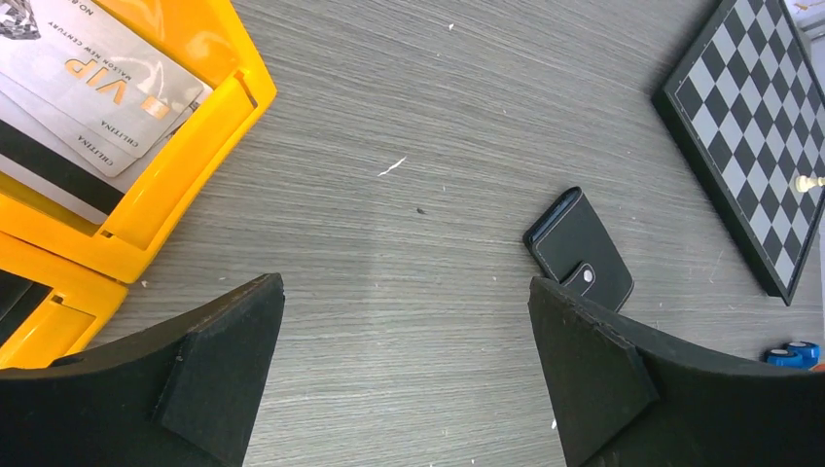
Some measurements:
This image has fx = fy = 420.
Prompt: To get to the narrow black strip at (x=21, y=148), does the pale grey credit card at (x=84, y=63) need to travel up or down in the frame?
A. down
B. up
Response: A.

Prompt: fingertips to the left of the pale grey credit card at (x=84, y=63)?
A. Yes
B. No
Response: B.

Prompt: Assuming the gripper stays put, which way should the narrow black strip at (x=21, y=148) be moved to align with it? Select left or right.
A. right
B. left
Response: A.

Prompt: Say the robot moves its gripper 40 mm forward in the direction it's pointing. Would the fingertips end up short of where they'd be level with the narrow black strip at (x=21, y=148)?
A. No
B. Yes
Response: B.

